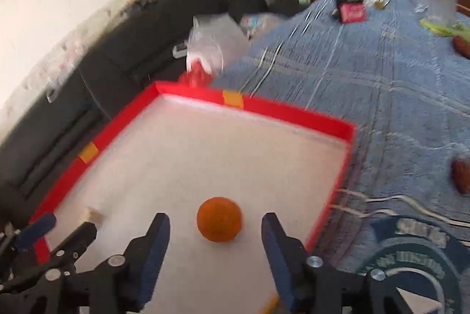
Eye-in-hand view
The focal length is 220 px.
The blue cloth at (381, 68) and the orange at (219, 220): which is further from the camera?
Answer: blue cloth
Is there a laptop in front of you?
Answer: No, there isn't.
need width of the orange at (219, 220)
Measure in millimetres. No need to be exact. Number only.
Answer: 31
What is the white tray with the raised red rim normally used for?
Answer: It is normally used for holding or carrying things.
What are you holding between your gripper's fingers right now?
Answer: Nothing, the gripper is empty.
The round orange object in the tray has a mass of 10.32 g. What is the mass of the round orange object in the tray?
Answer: Its mass is 10.32 g.
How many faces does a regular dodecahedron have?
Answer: Twelve faces.
